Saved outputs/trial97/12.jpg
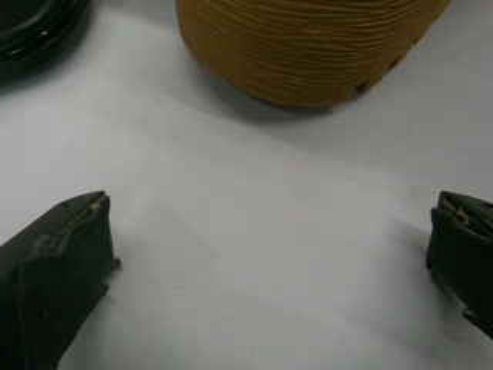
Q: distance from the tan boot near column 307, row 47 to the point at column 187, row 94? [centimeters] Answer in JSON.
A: {"answer_cm": 5.2}
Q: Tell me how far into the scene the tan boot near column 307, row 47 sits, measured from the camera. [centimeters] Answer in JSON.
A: {"answer_cm": 9.3}
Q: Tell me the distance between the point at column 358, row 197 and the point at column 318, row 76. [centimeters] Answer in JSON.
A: {"answer_cm": 4.0}
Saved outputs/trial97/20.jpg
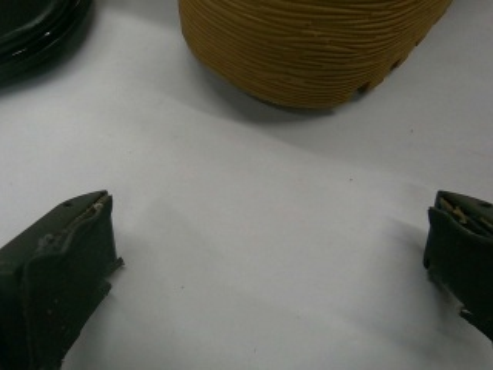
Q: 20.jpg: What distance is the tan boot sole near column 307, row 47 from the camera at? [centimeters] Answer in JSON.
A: {"answer_cm": 9.3}
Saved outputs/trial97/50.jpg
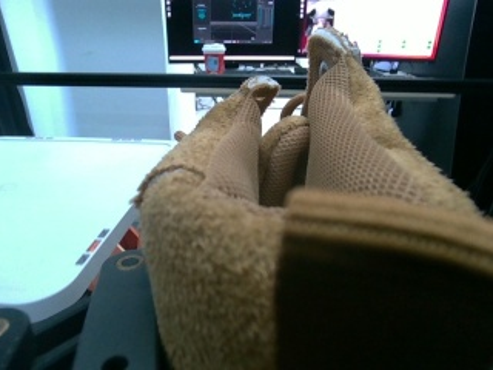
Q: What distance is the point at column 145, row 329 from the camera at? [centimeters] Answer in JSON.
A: {"answer_cm": 6.5}
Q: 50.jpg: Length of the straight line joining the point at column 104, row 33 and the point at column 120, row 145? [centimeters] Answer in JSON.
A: {"answer_cm": 137.0}
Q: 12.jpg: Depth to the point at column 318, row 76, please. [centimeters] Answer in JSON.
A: {"answer_cm": 10.2}
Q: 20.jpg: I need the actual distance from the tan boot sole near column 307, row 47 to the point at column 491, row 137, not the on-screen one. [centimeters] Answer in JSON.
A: {"answer_cm": 7.9}
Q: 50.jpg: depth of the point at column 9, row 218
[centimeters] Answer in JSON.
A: {"answer_cm": 22.9}
